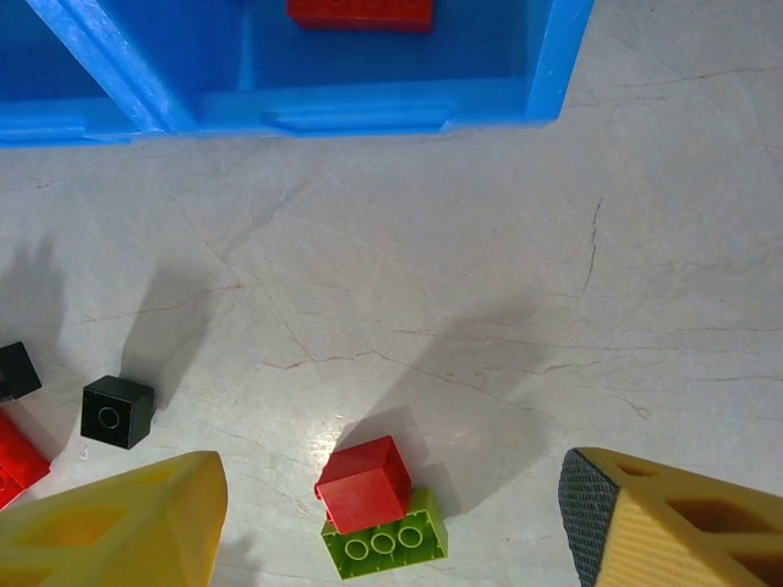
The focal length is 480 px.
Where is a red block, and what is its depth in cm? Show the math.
Pixel: (362, 486)
Edges: (323, 499), (407, 473)
Apparent span = √((407 - 323)² + (499 - 473)²) = 88 px
Real span ≈ 4.8 cm
Distance from the camera = focal length · real span / apparent span = 480 · 4.8 / 88 = 26.2 cm
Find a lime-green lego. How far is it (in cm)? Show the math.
Pixel: (417, 538)
Edges: (332, 560), (441, 518)
Apparent span = √((441 - 332)² + (560 - 518)²) = 117 px
Real span ≈ 6.7 cm
Distance from the camera = focal length · real span / apparent span = 480 · 6.7 / 117 = 27.5 cm
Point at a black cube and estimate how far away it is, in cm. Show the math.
Pixel: (118, 406)
Edges: (108, 443), (124, 380)
Apparent span = √((124 - 108)² + (443 - 380)²) = 65 px
Real span ≈ 3.6 cm
Distance from the camera = focal length · real span / apparent span = 480 · 3.6 / 65 = 26.6 cm
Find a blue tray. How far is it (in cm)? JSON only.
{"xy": [200, 67], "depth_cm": 19.4}
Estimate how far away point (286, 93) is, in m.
0.19
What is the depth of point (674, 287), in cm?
23.3
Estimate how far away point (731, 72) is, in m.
0.21
